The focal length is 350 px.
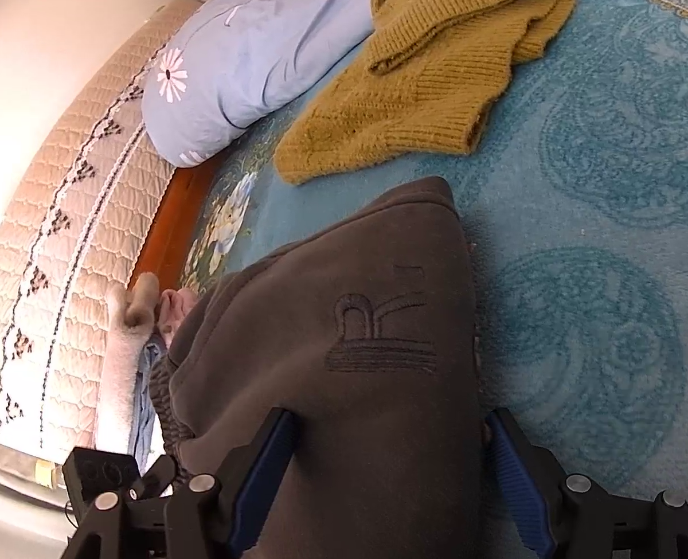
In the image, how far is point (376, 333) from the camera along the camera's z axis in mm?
116

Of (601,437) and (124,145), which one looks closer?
(601,437)

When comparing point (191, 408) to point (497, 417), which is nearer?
point (497, 417)

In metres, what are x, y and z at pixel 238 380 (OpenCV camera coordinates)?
(-0.048, 0.044, 0.147)

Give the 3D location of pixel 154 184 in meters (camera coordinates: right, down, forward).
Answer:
(-0.544, -0.280, 0.879)

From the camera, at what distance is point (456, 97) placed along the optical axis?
0.623 feet

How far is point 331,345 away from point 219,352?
0.07 meters

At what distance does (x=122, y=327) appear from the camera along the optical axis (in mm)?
383

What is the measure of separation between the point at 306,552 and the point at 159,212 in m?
0.98

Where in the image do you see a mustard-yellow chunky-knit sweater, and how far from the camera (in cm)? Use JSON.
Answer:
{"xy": [435, 59], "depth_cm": 20.7}

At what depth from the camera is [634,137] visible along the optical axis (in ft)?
0.33

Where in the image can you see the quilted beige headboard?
(62,231)

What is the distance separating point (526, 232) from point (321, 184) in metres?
0.23

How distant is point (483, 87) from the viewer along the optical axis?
0.18 meters

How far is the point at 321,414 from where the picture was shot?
0.367ft

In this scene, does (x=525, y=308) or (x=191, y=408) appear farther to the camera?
(x=191, y=408)

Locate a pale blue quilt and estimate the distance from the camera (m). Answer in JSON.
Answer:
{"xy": [275, 42], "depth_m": 0.549}

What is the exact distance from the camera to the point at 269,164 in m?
0.54

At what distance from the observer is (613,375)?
0.08 m

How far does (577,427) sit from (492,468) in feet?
0.11
